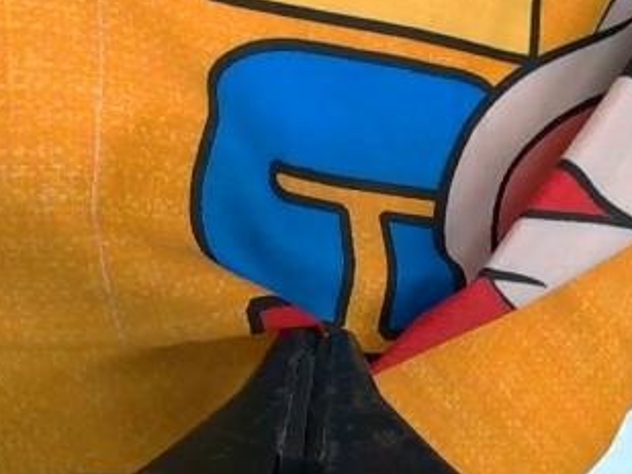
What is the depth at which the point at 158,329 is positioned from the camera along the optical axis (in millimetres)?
161

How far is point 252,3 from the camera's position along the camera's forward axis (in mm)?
174

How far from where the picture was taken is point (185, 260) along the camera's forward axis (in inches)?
6.44

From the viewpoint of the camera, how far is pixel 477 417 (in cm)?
18.6

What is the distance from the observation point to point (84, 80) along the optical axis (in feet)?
0.525

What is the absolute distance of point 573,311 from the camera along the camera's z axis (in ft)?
0.618

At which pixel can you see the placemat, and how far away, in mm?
[1, 64], 154 mm

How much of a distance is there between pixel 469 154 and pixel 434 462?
110 mm

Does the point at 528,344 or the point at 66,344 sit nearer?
the point at 66,344

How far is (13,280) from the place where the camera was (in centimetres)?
15.6

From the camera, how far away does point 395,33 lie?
18.1cm

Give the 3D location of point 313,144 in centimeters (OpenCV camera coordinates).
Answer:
(0.0, -2.0, 17.7)

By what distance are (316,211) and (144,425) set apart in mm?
58

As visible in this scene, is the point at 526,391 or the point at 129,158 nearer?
the point at 129,158

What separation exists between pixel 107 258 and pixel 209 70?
0.149 feet

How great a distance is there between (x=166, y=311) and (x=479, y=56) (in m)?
0.092

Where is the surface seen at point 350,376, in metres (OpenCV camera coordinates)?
(0.005, 0.020, 0.115)
